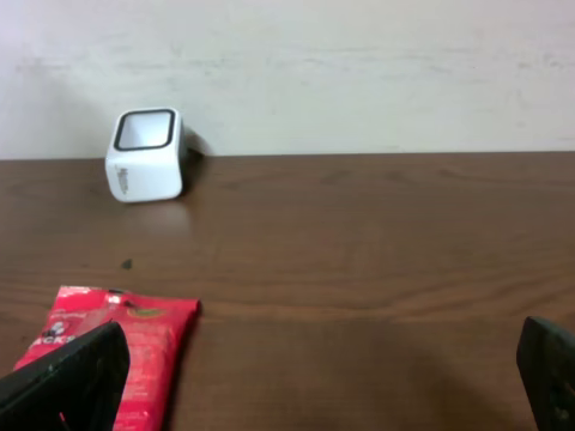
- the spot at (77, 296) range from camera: 32.4cm
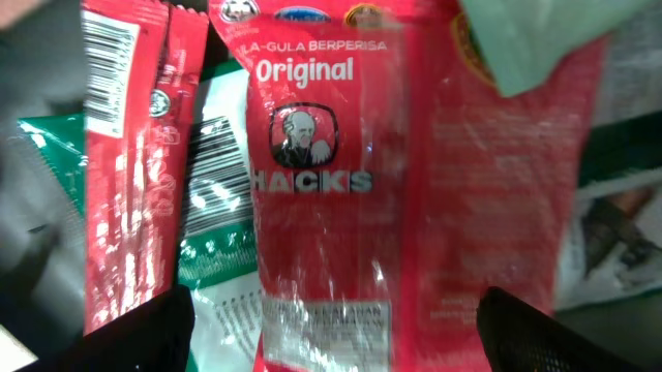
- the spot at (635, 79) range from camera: 11.1cm
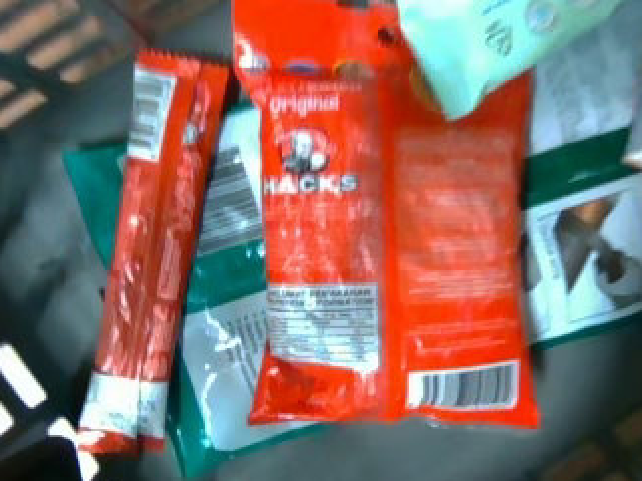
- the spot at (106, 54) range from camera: 23.7cm
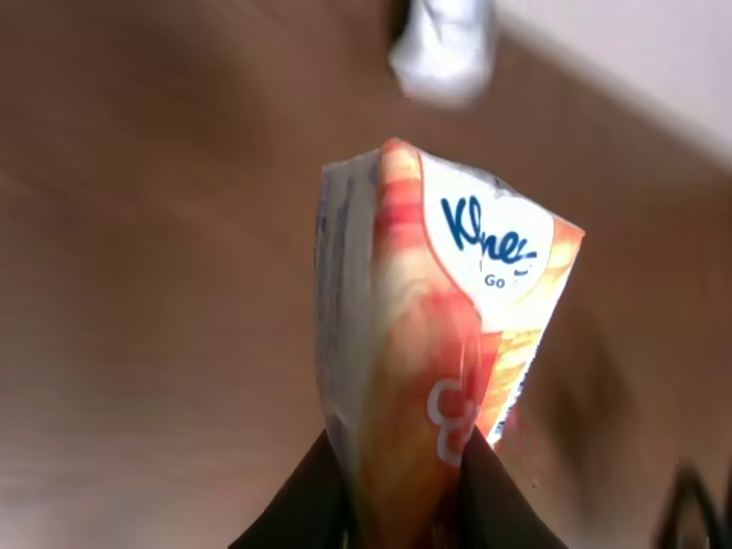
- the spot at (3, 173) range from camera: 33.6cm
